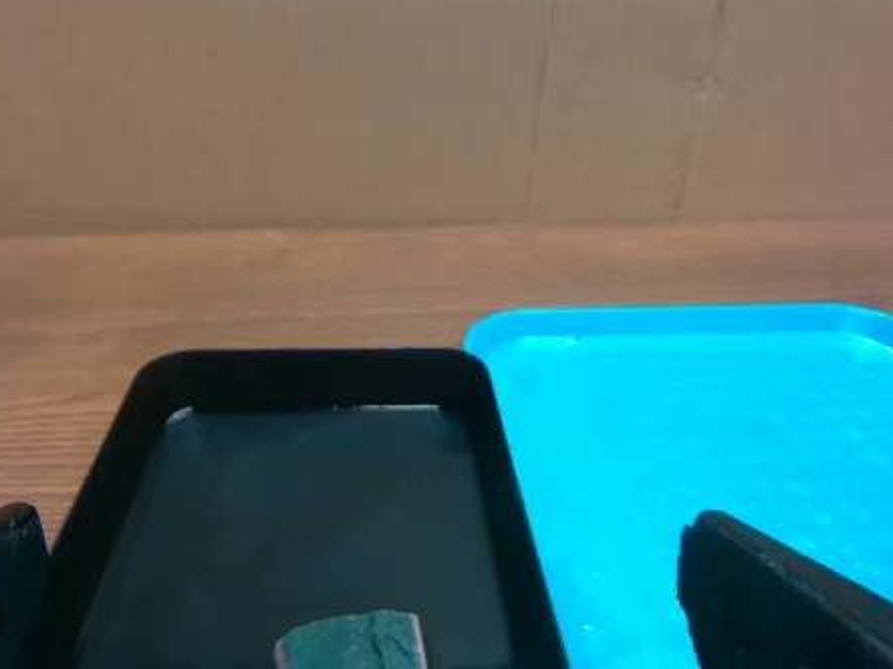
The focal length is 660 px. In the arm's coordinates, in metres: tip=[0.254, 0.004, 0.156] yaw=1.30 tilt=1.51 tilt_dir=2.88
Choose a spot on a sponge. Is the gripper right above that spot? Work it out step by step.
Sponge: pixel (373, 639)
Spot straight below the gripper: below the image
Gap right in the image: about 0.004 m
Gap up in the image: about 0.075 m
Image right, in the arm's axes = (cos(yaw), sin(yaw)) = (cos(1.30), sin(1.30)) = (0.267, 0.964)
Image up, in the arm's axes = (-sin(yaw), cos(yaw)) = (-0.964, 0.267)
Move = gap right * image right + gap up * image up = 0.004 * (0.267, 0.964) + 0.075 * (-0.964, 0.267) = (-0.071, 0.024) m
Goal = tip + move = (0.254, 0.004) + (-0.071, 0.024) = (0.183, 0.028) m
Distance to move = sqrt((-0.071)^2 + 0.024^2) = 0.075 m
Lined up (within 0.02 m)? 0.075 >= 0.02, so no
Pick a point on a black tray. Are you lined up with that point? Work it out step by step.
Black tray: pixel (297, 498)
Spot straight below the gripper: below the image
Gap right in the image: about -0.033 m
Gap up in the image: about 0.163 m
Image right, in the arm's axes = (cos(yaw), sin(yaw)) = (cos(1.30), sin(1.30)) = (0.267, 0.964)
Image up, in the arm's axes = (-sin(yaw), cos(yaw)) = (-0.964, 0.267)
Move = gap right * image right + gap up * image up = -0.033 * (0.267, 0.964) + 0.163 * (-0.964, 0.267) = (-0.166, 0.012) m
Goal = tip + move = (0.254, 0.004) + (-0.166, 0.012) = (0.088, 0.016) m
Distance to move = sqrt((-0.166)^2 + 0.012^2) = 0.166 m
Lined up (within 0.02 m)? 0.166 >= 0.02, so no
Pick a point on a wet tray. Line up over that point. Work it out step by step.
Wet tray: pixel (799, 416)
Spot straight below the gripper: below the image
Gap right in the image: about 0.245 m
Gap up in the image: about 0.225 m
Image right, in the arm's axes = (cos(yaw), sin(yaw)) = (cos(1.30), sin(1.30)) = (0.267, 0.964)
Image up, in the arm's axes = (-sin(yaw), cos(yaw)) = (-0.964, 0.267)
Move = gap right * image right + gap up * image up = 0.245 * (0.267, 0.964) + 0.225 * (-0.964, 0.267) = (-0.151, 0.296) m
Goal = tip + move = (0.254, 0.004) + (-0.151, 0.296) = (0.103, 0.300) m
Distance to move = sqrt((-0.151)^2 + 0.296^2) = 0.332 m
Lined up to begin with (within 0.02 m)? 0.332 >= 0.02, so no
